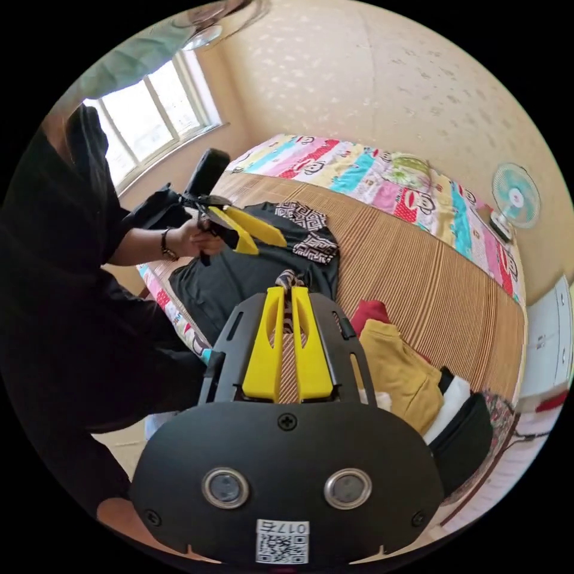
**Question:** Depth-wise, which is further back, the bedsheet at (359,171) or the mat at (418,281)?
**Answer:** bedsheet

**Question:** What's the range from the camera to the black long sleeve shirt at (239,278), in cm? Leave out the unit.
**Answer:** 56.1

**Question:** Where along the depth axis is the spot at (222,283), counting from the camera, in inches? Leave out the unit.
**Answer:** 22.2

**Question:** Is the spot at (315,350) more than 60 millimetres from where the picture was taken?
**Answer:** Yes.

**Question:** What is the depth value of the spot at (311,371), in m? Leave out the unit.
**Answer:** 0.067

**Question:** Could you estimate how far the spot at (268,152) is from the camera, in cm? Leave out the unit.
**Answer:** 105.2

